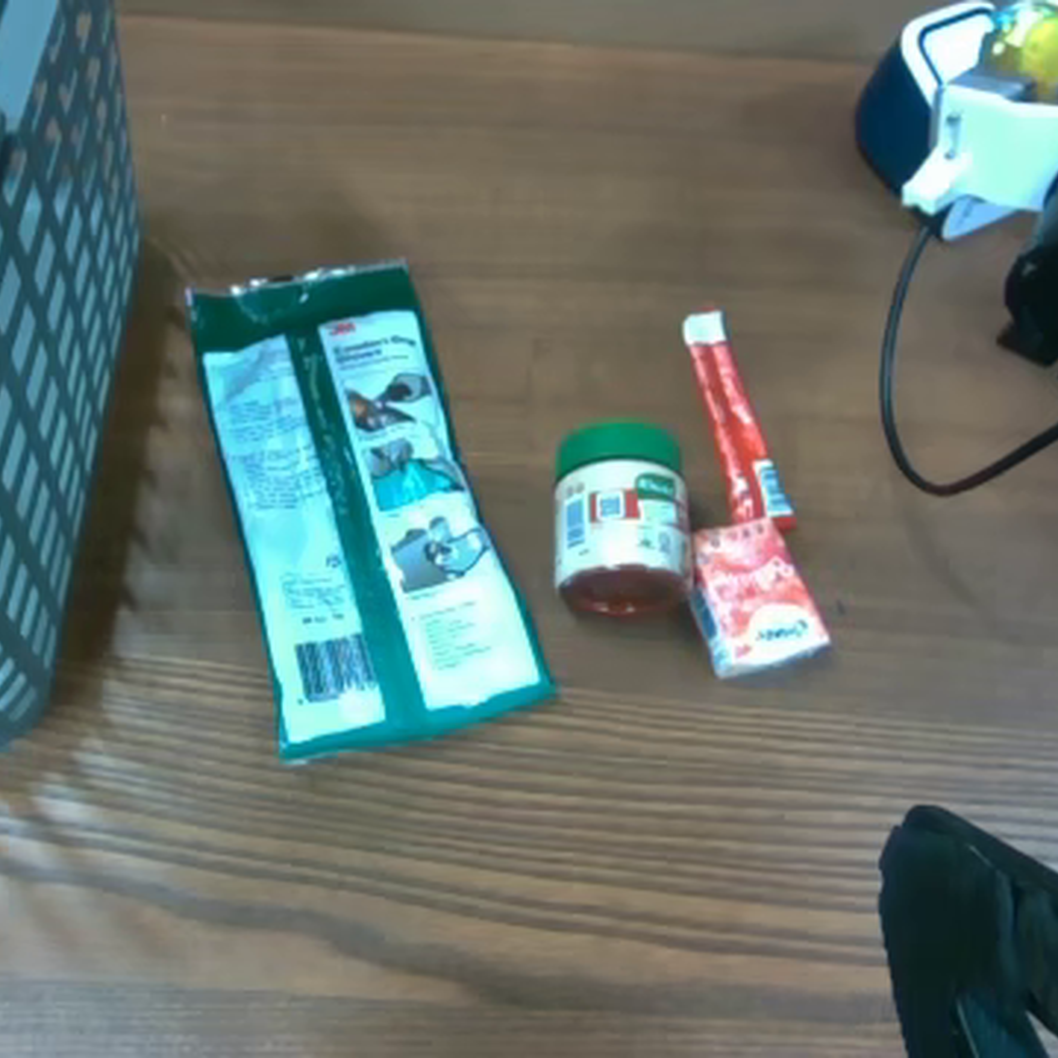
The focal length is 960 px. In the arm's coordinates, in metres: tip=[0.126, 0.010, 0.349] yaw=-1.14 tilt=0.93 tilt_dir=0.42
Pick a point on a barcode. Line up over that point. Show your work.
Barcode: at (336, 665)
Going straight down, the gripper lands at: (361, 982)
Offset right in the picture ≈ -0.016 m
Offset up in the picture ≈ 0.143 m
Picture right, in the arm's axes = (cos(yaw), sin(yaw)) = (cos(-1.14), sin(-1.14)) = (0.418, -0.909)
Picture up, in the arm's axes = (-sin(yaw), cos(yaw)) = (0.909, 0.418)
Move = offset right × picture right + offset up × picture up = -0.016 × (0.418, -0.909) + 0.143 × (0.909, 0.418) = (0.123, 0.074) m
Target = tip + move = (0.126, 0.010) + (0.123, 0.074) = (0.249, 0.084) m
Length of the move = √(0.123² + 0.074²) = 0.144 m
Lined up before moving (within 0.02 m)? 0.144 ≥ 0.02, so no
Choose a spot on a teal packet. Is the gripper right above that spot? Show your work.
Teal packet: at (395, 618)
Going straight down, the gripper lands at: (361, 982)
Offset right in the picture ≈ 0.013 m
Offset up in the picture ≈ 0.169 m
Picture right, in the arm's axes = (cos(yaw), sin(yaw)) = (cos(-1.14), sin(-1.14)) = (0.418, -0.909)
Picture up, in the arm's axes = (-sin(yaw), cos(yaw)) = (0.909, 0.418)
Move = offset right × picture right + offset up × picture up = 0.013 × (0.418, -0.909) + 0.169 × (0.909, 0.418) = (0.159, 0.059) m
Target = tip + move = (0.126, 0.010) + (0.159, 0.059) = (0.285, 0.069) m
Length of the move = √(0.159² + 0.059²) = 0.170 m
Lined up (within 0.02 m)? 0.170 ≥ 0.02, so no
